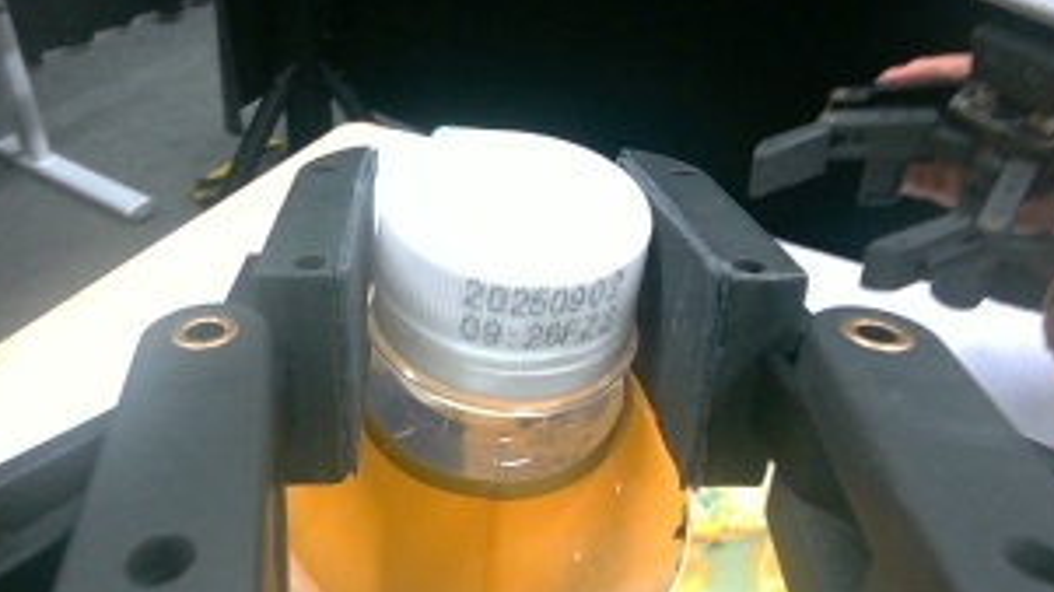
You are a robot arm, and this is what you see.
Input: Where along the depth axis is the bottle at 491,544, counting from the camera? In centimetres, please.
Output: 9.4cm
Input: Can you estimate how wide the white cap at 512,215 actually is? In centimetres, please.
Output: 3.1cm
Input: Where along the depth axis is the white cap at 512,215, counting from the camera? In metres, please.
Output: 0.091m
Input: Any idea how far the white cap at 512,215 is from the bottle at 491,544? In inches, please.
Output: 1.6in
